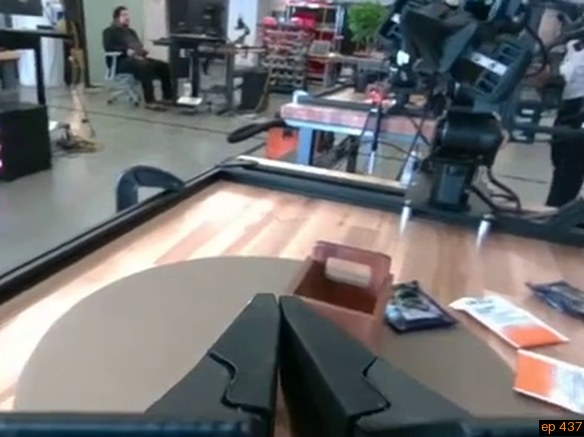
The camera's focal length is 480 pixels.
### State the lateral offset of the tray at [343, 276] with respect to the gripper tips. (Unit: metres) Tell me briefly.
Just about 0.086 meters to the right.

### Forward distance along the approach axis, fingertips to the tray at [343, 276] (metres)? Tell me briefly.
Close to 0.316 meters.

